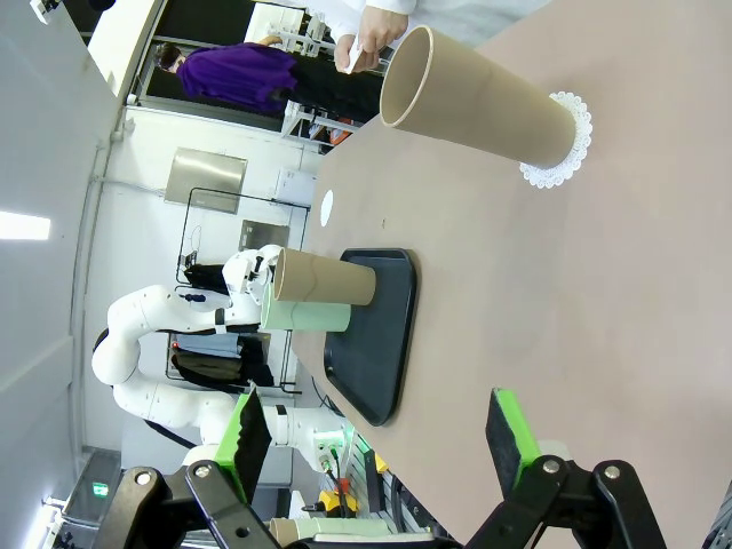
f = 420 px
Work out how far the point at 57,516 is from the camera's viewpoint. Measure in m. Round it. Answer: 2.67 m
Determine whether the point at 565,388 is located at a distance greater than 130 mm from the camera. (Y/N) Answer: Y
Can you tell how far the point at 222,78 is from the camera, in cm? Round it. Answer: 210 cm
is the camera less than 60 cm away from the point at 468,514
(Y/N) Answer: Y
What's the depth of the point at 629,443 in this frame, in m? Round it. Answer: 0.24 m
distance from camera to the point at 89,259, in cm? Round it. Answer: 370 cm
